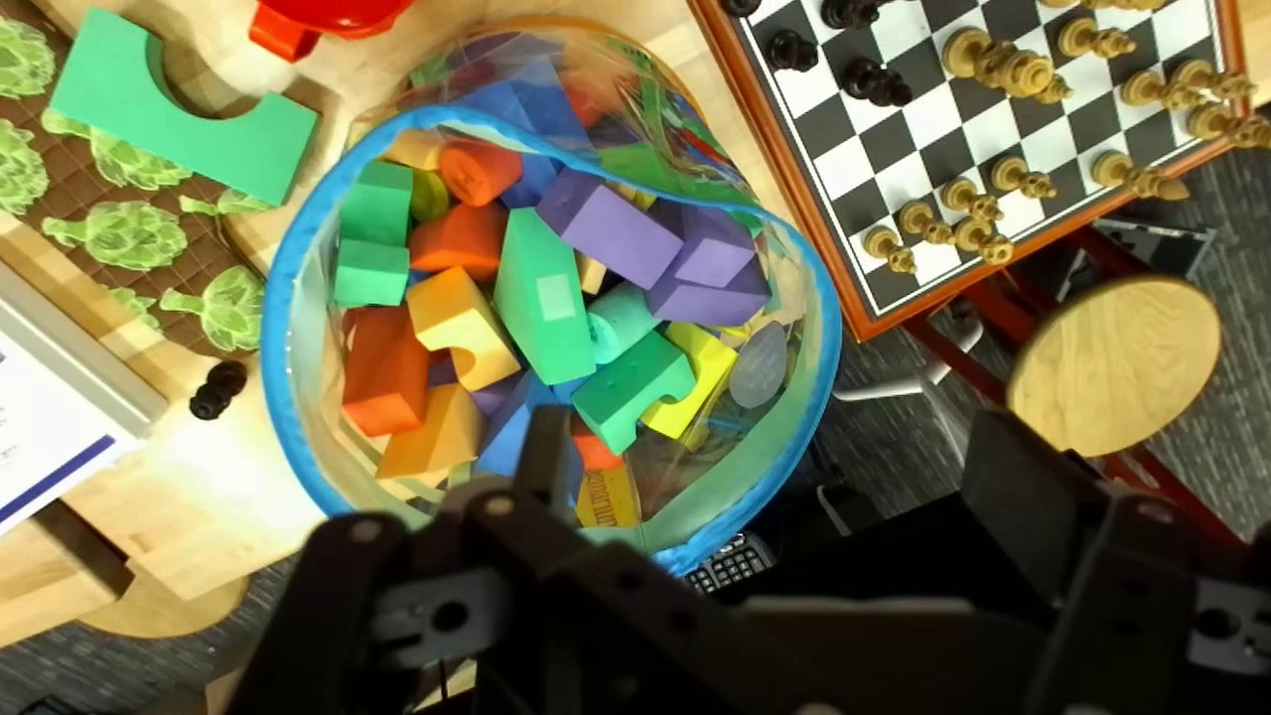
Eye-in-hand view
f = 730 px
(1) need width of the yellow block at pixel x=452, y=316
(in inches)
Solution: Approximately 1.6 inches.
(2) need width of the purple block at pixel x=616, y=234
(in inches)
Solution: Approximately 1.4 inches.
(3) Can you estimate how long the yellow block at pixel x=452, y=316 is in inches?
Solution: Approximately 3.1 inches.
